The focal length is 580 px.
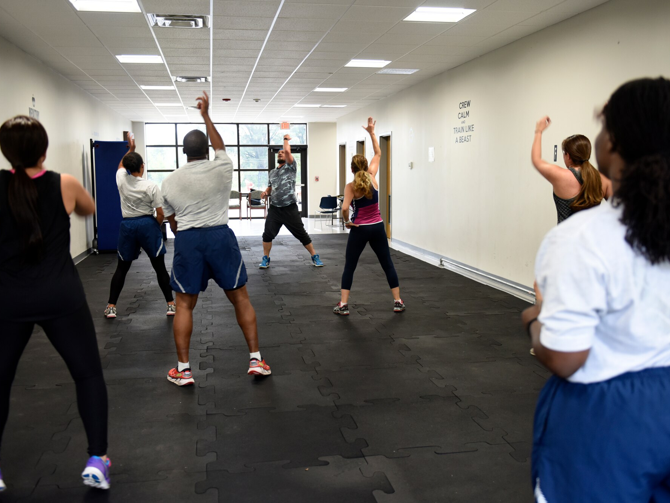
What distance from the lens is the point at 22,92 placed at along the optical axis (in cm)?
687

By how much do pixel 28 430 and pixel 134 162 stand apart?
255 cm

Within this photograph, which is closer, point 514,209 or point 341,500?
point 341,500

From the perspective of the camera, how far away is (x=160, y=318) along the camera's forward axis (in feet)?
17.3

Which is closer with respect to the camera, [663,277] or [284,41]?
[663,277]

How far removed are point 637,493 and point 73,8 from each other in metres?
5.67

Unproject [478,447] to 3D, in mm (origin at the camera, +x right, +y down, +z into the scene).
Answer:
(681, 930, 2758)

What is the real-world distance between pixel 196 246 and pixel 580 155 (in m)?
2.30

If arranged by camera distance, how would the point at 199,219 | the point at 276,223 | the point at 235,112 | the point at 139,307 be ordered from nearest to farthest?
the point at 199,219 → the point at 139,307 → the point at 276,223 → the point at 235,112

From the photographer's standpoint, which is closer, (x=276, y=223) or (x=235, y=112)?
(x=276, y=223)

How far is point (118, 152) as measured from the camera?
384 inches

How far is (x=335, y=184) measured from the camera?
17.2m

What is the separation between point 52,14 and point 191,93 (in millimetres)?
5424

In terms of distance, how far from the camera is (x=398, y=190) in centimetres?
1114

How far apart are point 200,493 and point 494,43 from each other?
19.9 feet

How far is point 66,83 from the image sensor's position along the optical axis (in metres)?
9.10

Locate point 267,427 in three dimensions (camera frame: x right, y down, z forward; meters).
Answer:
(-0.35, 0.91, 2.99)

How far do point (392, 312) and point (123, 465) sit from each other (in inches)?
128

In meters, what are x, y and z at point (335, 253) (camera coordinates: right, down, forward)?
(0.00, 0.03, 9.75)

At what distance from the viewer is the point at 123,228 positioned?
495 cm

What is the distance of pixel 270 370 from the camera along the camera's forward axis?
3.80 metres

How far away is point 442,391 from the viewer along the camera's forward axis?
349 cm

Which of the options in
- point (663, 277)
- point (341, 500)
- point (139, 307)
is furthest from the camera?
point (139, 307)
